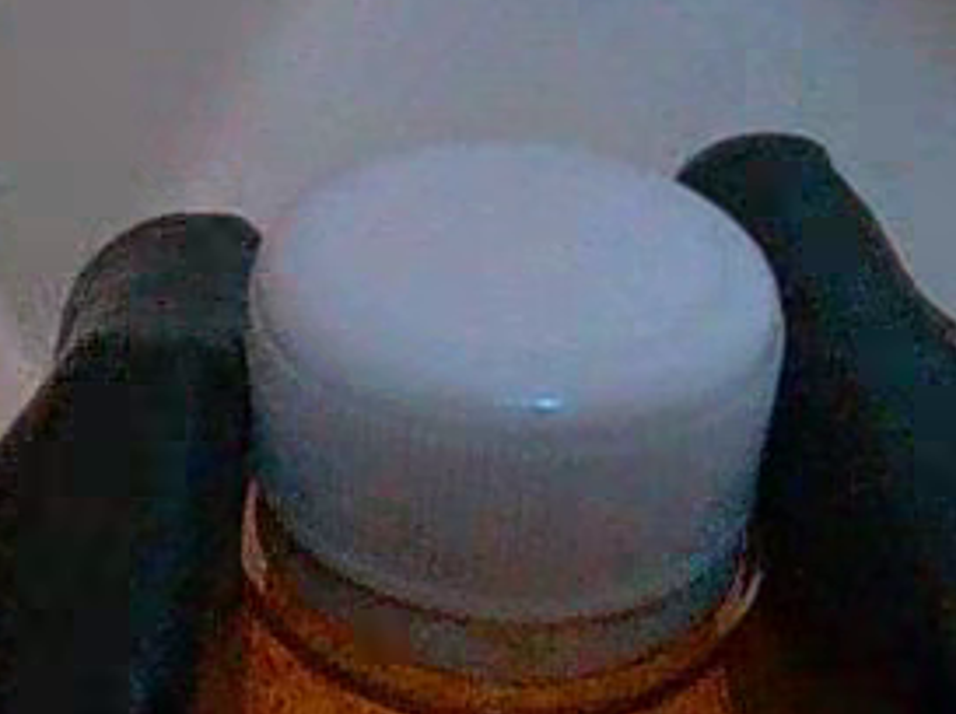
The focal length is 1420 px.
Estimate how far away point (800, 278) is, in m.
0.08
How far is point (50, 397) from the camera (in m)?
0.07
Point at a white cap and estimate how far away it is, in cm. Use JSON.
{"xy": [513, 341], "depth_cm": 6.8}
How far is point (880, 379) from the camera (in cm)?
6.9
